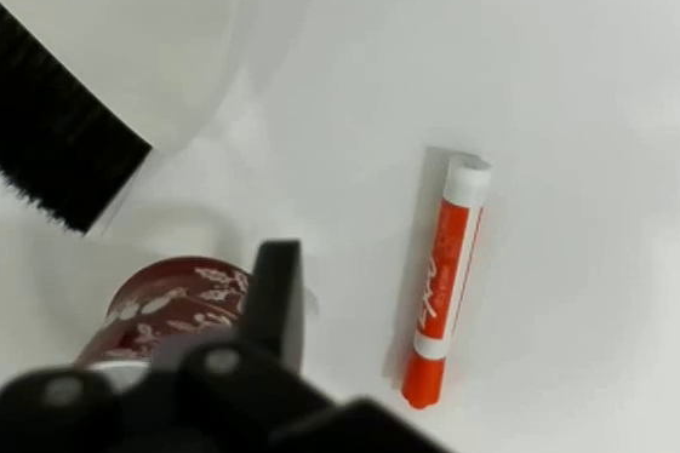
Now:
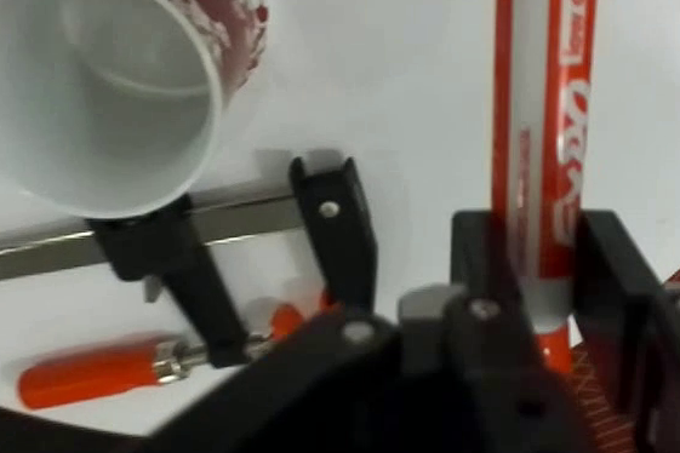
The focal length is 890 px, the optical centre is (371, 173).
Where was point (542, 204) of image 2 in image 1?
moved
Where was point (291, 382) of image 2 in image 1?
on the gripper
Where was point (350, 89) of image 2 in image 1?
hidden
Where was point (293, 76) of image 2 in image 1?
hidden
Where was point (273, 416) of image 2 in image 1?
on the gripper
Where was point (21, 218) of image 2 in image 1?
out of view
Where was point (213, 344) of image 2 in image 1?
out of view
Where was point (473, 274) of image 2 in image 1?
on the gripper
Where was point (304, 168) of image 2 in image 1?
out of view
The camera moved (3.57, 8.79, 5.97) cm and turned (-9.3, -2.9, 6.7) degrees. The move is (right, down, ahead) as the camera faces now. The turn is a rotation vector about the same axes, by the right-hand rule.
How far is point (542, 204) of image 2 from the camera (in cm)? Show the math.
Match in image 1: it moved, so can't triangulate
Depth ~ 15.9 cm
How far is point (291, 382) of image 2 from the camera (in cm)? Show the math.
Match in image 1: it moves with the camera, so can't triangulate
Depth ~ 10.9 cm
